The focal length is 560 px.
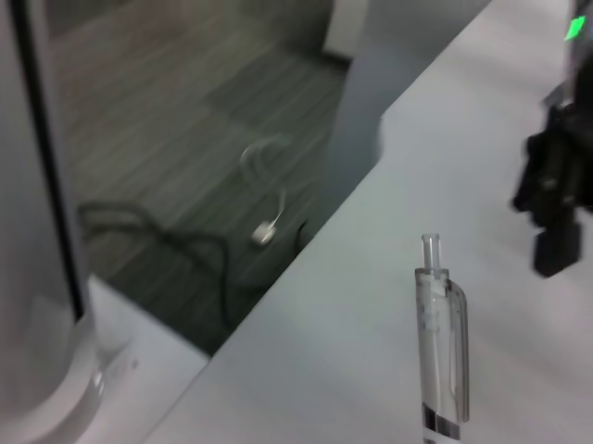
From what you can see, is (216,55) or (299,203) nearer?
(299,203)

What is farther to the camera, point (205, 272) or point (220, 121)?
point (220, 121)

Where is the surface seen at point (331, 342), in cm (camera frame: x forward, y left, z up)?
(33.2, -1.7, -7.1)

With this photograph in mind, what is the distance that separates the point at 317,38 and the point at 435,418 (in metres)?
1.789

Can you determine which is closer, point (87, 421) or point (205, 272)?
point (87, 421)

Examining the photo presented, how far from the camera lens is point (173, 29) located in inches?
71.91

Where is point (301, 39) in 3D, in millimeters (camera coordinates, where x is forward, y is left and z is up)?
(1915, 4, 627)

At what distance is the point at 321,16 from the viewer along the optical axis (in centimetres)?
203.8

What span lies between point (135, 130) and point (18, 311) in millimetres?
1013

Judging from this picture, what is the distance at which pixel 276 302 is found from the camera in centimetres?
34.4

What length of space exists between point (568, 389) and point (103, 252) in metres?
1.080

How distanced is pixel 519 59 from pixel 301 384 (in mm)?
436

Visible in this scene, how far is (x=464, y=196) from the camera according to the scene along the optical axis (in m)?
0.436

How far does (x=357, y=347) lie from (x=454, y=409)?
2.48 inches

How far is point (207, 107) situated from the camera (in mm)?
1605

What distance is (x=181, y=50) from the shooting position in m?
1.762

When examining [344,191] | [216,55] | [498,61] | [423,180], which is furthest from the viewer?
[216,55]

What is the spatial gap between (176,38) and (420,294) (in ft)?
5.381

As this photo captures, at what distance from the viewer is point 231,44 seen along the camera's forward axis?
5.981 ft

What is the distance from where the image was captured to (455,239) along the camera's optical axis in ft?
1.329

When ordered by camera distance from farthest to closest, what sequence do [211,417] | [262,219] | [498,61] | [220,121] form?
[220,121] → [262,219] → [498,61] → [211,417]

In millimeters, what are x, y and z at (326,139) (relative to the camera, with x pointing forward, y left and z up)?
(1612, -69, 243)

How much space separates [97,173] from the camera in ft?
4.547
